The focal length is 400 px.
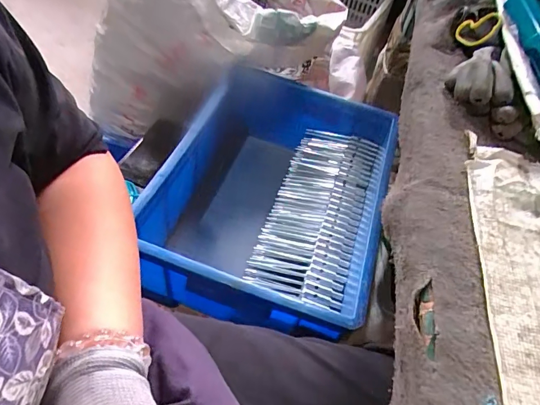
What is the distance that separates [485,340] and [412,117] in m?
0.24

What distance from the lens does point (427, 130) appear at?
37.5 cm

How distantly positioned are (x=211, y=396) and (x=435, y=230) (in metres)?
0.21

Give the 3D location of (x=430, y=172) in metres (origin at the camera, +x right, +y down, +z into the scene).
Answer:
(0.136, -0.026, 0.337)

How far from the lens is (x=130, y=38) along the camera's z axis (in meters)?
0.70

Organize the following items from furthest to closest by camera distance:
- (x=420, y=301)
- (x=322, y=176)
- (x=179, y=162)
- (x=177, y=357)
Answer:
(x=322, y=176), (x=179, y=162), (x=177, y=357), (x=420, y=301)

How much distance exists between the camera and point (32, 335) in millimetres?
172

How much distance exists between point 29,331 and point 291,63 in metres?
0.64

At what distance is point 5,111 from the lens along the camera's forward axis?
7.64 inches

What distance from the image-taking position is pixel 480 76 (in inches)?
15.44

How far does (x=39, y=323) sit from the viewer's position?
0.18 metres

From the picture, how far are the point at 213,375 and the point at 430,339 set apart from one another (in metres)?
0.17

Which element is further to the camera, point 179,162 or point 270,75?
point 270,75

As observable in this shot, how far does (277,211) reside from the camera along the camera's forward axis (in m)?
0.62

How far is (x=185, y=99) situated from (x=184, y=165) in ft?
0.78

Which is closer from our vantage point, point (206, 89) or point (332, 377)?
point (332, 377)

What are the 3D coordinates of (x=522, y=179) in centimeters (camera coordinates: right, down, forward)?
(21.8, -2.0, 34.2)

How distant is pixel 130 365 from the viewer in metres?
0.22

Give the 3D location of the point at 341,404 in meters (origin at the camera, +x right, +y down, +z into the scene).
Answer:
(0.056, 0.158, 0.310)

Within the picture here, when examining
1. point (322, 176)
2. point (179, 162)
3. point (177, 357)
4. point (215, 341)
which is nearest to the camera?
point (177, 357)

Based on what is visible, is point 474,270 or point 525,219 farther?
point 525,219

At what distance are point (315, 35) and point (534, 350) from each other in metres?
0.59

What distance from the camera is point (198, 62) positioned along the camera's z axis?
65.4 centimetres
